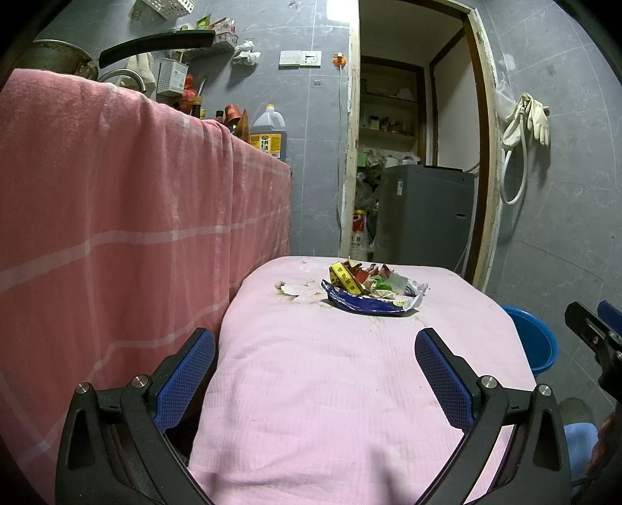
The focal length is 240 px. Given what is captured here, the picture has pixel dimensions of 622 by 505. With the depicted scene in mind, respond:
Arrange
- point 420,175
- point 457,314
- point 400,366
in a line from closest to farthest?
point 400,366 → point 457,314 → point 420,175

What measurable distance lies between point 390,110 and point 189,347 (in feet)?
8.051

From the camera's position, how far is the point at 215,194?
0.267m

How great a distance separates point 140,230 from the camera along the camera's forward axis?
0.504 ft

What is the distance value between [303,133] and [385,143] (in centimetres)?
149.3

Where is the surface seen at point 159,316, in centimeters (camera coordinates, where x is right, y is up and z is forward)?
(-14.3, -5.1, 18.7)

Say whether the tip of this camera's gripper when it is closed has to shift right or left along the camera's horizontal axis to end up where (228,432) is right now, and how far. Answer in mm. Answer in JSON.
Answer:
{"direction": "left", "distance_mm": 66}

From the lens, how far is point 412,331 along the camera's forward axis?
26.7 cm

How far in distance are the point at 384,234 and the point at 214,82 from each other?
54.74 inches

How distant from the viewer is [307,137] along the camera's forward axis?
2.742 feet

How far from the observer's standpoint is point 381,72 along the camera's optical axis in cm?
173.0

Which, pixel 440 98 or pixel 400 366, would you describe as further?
pixel 440 98

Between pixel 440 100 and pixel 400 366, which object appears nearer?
pixel 400 366

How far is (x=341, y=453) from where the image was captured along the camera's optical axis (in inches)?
5.22

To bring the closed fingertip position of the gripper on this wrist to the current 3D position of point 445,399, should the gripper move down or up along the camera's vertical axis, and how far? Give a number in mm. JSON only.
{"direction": "down", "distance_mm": 19}

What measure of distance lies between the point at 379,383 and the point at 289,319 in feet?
0.457

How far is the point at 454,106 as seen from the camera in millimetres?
1325

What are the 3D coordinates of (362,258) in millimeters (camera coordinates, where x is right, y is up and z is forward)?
(409, 28, 1908)

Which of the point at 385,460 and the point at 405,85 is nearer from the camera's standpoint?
the point at 385,460

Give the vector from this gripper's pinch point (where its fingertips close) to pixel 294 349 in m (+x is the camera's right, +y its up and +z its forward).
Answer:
(-0.019, -0.060, 0.116)

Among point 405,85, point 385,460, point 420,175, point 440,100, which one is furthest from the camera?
point 405,85

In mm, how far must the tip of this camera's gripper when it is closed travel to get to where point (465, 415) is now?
93

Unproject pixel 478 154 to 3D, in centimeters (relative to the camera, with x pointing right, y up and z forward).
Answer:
(106.1, 68.5, 113.9)

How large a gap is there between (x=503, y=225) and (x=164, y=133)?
1.269 m

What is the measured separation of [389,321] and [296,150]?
77.6cm

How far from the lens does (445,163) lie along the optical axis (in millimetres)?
1627

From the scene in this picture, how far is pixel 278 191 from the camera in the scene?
622mm
